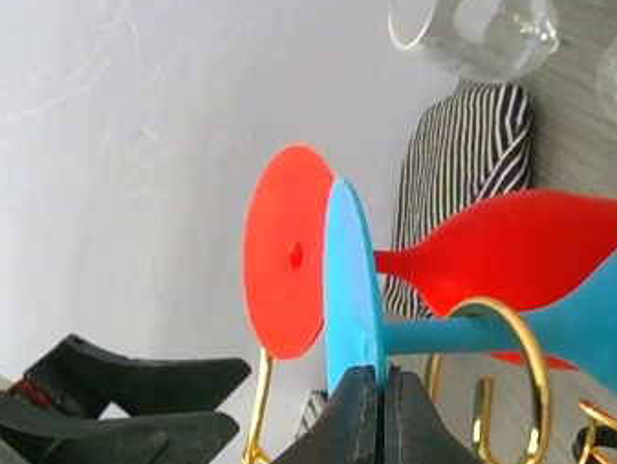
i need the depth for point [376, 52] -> 71.7 cm.
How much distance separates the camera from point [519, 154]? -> 54.9 cm.
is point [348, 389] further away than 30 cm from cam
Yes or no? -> No.
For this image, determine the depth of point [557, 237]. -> 28.0 cm.
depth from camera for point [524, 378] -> 53.4 cm.
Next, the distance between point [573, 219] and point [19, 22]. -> 50.5 cm.
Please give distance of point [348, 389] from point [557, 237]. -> 18.4 cm.
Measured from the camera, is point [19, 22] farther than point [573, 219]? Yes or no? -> Yes.
